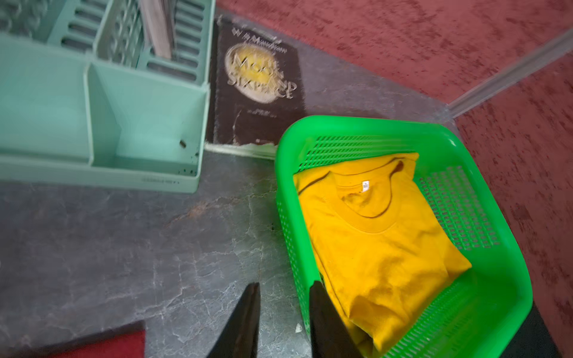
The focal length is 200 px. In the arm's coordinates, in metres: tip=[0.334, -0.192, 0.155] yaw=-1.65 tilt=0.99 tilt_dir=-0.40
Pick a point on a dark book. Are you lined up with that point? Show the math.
Dark book: pixel (259, 95)
Going straight down, the gripper lands at: (226, 284)
Error right in the picture ≈ 0.016 m
Error up in the picture ≈ 0.239 m
Picture right, in the arm's axes = (cos(yaw), sin(yaw)) = (cos(-1.65), sin(-1.65)) = (-0.079, -0.997)
Picture up, in the arm's axes = (-sin(yaw), cos(yaw)) = (0.997, -0.079)
Move = error right · picture right + error up · picture up = 0.016 · (-0.079, -0.997) + 0.239 · (0.997, -0.079) = (0.237, -0.035) m
New position = tip + move = (0.334, -0.192) + (0.237, -0.035) = (0.571, -0.227) m
Distance to move = √(0.237² + (-0.035)²) = 0.240 m
Lined up (within 0.02 m)? 0.240 ≥ 0.02, so no
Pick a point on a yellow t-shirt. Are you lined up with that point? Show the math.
Yellow t-shirt: pixel (389, 259)
Going straight down, the gripper lands at: (226, 284)
Error right in the picture ≈ 0.227 m
Error up in the picture ≈ 0.029 m
Picture right, in the arm's axes = (cos(yaw), sin(yaw)) = (cos(-1.65), sin(-1.65)) = (-0.079, -0.997)
Picture up, in the arm's axes = (-sin(yaw), cos(yaw)) = (0.997, -0.079)
Move = error right · picture right + error up · picture up = 0.227 · (-0.079, -0.997) + 0.029 · (0.997, -0.079) = (0.011, -0.229) m
New position = tip + move = (0.334, -0.192) + (0.011, -0.229) = (0.345, -0.421) m
Distance to move = √(0.011² + (-0.229)²) = 0.229 m
Lined up (within 0.02 m)? 0.229 ≥ 0.02, so no
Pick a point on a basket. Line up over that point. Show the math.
Basket: pixel (470, 322)
Going straight down, the gripper lands at: (226, 284)
Error right in the picture ≈ 0.279 m
Error up in the picture ≈ -0.040 m
Picture right, in the arm's axes = (cos(yaw), sin(yaw)) = (cos(-1.65), sin(-1.65)) = (-0.079, -0.997)
Picture up, in the arm's axes = (-sin(yaw), cos(yaw)) = (0.997, -0.079)
Move = error right · picture right + error up · picture up = 0.279 · (-0.079, -0.997) + (-0.040) · (0.997, -0.079) = (-0.062, -0.275) m
New position = tip + move = (0.334, -0.192) + (-0.062, -0.275) = (0.272, -0.467) m
Distance to move = √((-0.062)² + (-0.275)²) = 0.282 m
Lined up before moving (within 0.02 m)? 0.282 ≥ 0.02, so no
